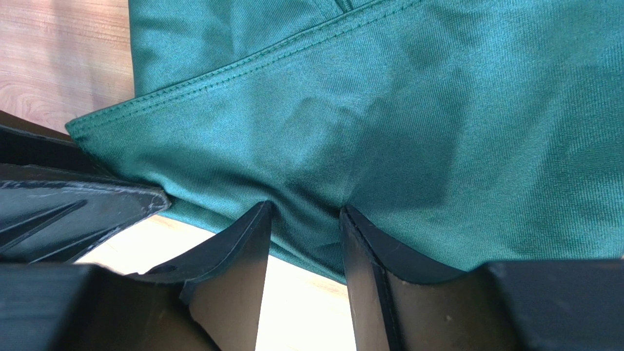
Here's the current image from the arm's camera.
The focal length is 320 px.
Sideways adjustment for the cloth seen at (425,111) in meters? right: 0.047 m
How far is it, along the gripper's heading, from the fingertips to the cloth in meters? 0.015 m
